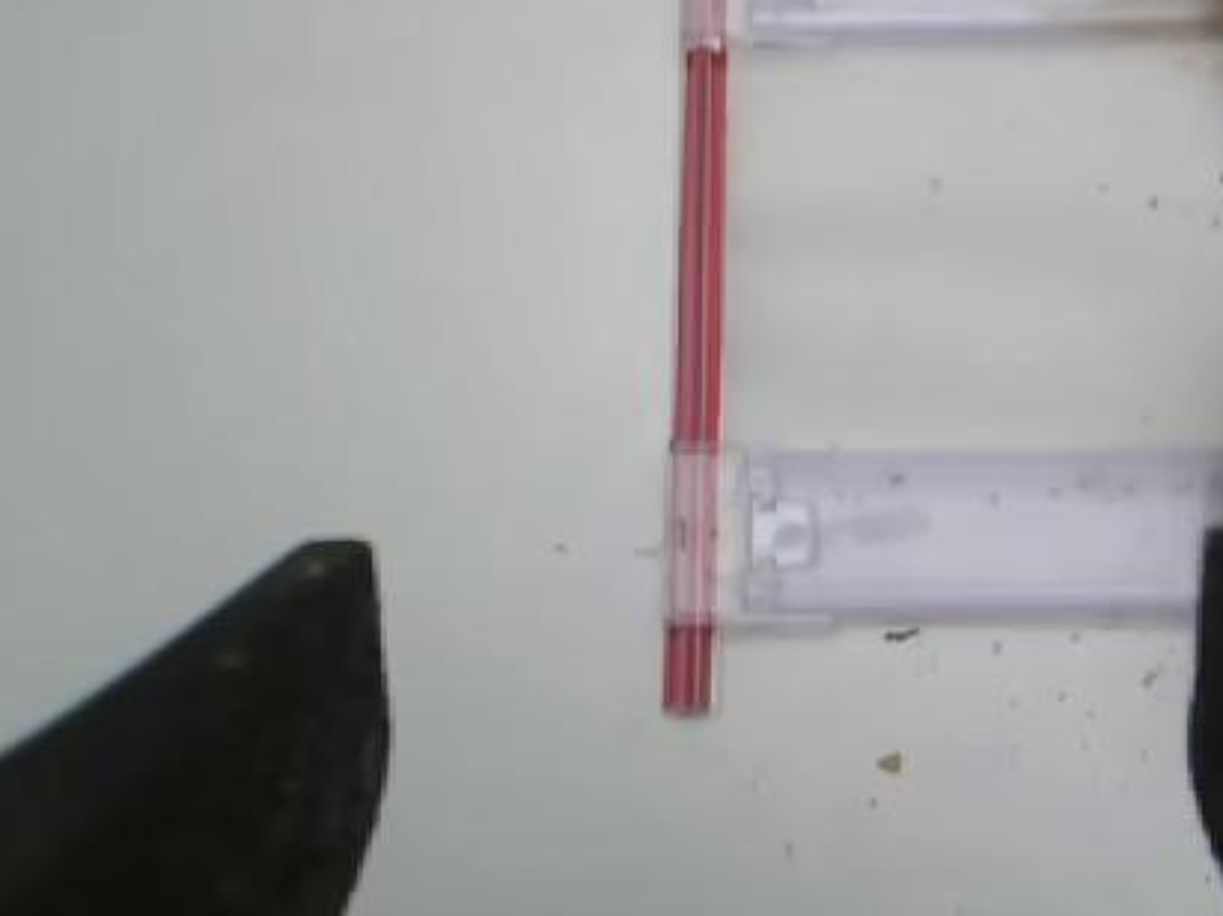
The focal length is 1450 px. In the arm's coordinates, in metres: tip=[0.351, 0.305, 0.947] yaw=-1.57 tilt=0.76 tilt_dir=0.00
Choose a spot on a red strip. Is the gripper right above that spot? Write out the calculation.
Red strip: at (700, 251)
Where the gripper would land: (776, 789)
Error right in the image ≈ -0.017 m
Error up in the image ≈ 0.119 m
Image right, in the arm's axes = (cos(yaw), sin(yaw)) = (cos(-1.57), sin(-1.57)) = (0.001, -1.000)
Image up, in the arm's axes = (-sin(yaw), cos(yaw)) = (1.000, 0.001)
Move = error right · image right + error up · image up = -0.017 · (0.001, -1.000) + 0.119 · (1.000, 0.001) = (0.119, 0.017) m
Goal = tip + move = (0.351, 0.305) + (0.119, 0.017) = (0.470, 0.322) m
Length of the move = √(0.119² + 0.017²) = 0.120 m
Lined up (within 0.02 m)? 0.120 ≥ 0.02, so no
